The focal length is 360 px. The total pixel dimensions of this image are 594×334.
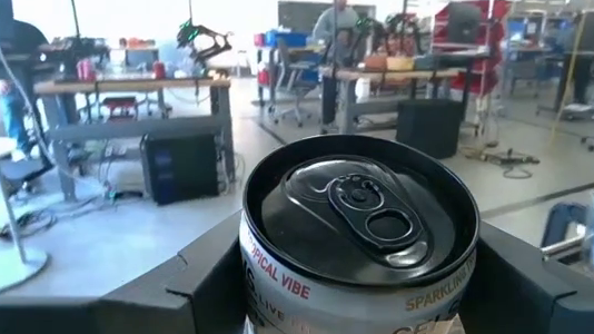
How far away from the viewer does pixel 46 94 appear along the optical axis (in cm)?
248.0

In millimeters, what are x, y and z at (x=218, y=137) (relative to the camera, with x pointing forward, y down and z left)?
(2968, -240, 629)

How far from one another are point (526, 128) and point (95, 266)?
4.76 m

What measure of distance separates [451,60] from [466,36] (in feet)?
1.39

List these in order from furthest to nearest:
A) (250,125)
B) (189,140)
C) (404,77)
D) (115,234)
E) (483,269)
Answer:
(250,125), (404,77), (189,140), (115,234), (483,269)

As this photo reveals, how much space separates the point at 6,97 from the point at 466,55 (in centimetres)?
436.5

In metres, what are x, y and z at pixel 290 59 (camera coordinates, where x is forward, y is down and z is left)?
(4.563, -1.358, 0.070)

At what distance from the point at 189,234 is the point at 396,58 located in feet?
8.25

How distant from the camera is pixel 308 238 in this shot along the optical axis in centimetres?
7.9

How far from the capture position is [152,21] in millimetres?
3707

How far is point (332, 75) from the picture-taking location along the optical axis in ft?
12.11

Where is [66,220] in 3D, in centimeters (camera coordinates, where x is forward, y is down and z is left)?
(245.8, 35.4, 151.1)

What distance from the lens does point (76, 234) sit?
89.94 inches

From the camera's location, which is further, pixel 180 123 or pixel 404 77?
pixel 404 77

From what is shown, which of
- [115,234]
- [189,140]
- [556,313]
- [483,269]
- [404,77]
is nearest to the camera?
[556,313]

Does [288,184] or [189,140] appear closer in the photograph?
[288,184]

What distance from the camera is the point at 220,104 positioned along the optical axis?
298.8 centimetres

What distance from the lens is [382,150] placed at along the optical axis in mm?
102

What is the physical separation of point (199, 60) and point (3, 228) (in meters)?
1.76

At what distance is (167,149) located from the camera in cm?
258.2

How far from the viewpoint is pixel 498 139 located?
401.4 centimetres

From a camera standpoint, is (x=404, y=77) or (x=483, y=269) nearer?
(x=483, y=269)

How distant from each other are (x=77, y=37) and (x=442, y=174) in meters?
3.38
